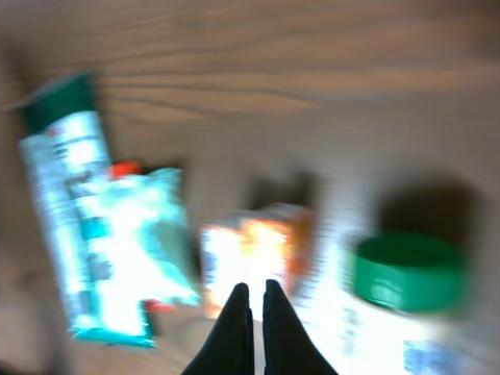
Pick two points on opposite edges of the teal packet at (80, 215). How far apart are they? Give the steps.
True size ≈ 29.1 cm
Opposite edges: (49, 85), (111, 343)
Size in pixels = √((111 − 49)² + (343 − 85)²) = 265 px
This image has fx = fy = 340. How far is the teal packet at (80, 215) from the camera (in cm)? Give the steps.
Distance = focal length × true size / size in pixels = 340 × 29.1 / 265 = 37.3 cm
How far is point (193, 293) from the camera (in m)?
0.318
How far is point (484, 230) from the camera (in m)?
0.202
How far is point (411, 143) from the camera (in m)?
0.211
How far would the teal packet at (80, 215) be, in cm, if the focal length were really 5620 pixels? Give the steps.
Distance = focal length × true size / size in pixels = 5620 × 29.1 / 265 = 617.1 cm
